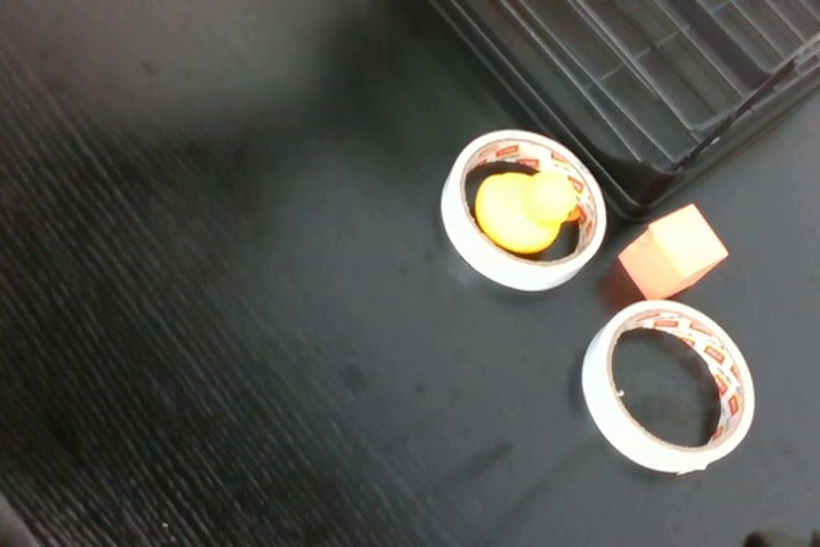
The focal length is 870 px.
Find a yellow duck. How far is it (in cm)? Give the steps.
Pixel: (522, 210)
Endpoints: (526, 175), (526, 253)
Apparent size = 253 − 175 = 78 px
Real size ≈ 4.3 cm
Depth = focal length × real size / apparent size = 870 × 4.3 / 78 = 48.0 cm
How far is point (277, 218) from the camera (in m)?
0.46
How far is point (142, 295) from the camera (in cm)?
42.3
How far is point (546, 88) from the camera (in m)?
0.53
